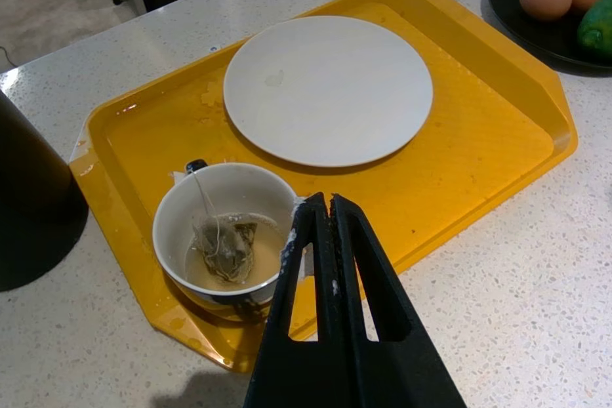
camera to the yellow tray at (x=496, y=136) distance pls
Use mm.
406 mm.
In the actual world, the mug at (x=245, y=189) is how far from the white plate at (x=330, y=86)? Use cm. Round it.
19 cm.
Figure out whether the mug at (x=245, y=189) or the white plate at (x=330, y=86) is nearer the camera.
The mug.
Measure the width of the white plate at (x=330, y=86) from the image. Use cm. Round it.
20 cm.
